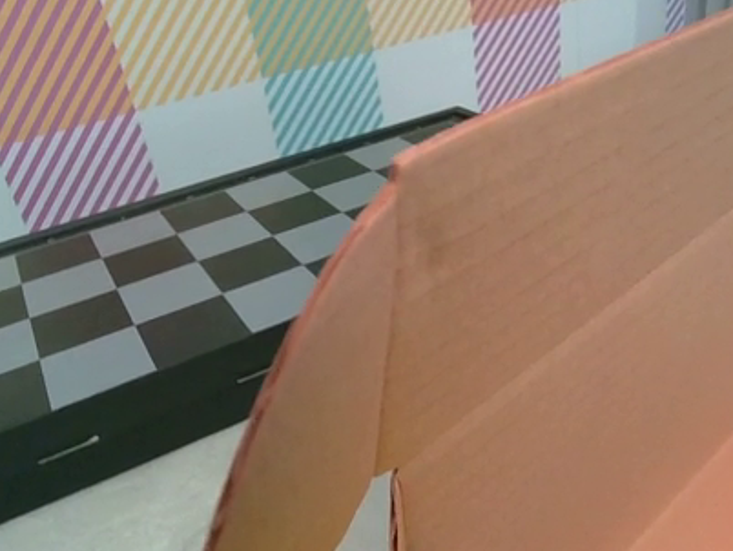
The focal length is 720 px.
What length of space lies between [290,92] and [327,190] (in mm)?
134

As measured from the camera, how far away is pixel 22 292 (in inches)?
13.80

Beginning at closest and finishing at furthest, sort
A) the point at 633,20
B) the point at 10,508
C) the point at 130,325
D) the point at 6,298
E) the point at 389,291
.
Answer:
the point at 389,291, the point at 10,508, the point at 130,325, the point at 6,298, the point at 633,20

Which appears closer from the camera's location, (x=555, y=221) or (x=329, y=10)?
(x=555, y=221)

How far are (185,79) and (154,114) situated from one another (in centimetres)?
3.0

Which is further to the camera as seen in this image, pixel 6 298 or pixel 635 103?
pixel 6 298

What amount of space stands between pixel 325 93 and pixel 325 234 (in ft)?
0.65

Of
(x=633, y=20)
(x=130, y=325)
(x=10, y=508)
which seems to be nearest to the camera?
(x=10, y=508)

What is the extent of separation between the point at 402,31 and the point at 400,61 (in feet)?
0.07

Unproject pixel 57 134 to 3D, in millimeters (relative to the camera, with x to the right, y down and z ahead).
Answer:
(-188, -85, 452)

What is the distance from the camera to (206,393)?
290mm

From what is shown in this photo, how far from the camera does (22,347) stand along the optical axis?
0.30 metres

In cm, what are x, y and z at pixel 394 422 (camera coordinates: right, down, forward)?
(0.3, 1.6, 7.5)

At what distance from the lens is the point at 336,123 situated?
53.9 centimetres

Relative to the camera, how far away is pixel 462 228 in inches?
2.57

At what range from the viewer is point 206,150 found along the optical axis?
1.642 feet

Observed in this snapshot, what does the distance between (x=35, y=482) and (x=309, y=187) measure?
21.8 centimetres

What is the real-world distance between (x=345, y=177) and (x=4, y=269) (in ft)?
0.62

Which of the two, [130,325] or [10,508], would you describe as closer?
[10,508]

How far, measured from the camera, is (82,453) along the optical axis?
0.27m

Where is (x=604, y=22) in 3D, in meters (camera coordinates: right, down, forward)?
(0.207, -0.218, 0.628)

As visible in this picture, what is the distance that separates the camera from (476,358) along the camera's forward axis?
81 mm

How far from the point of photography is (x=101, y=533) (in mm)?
260
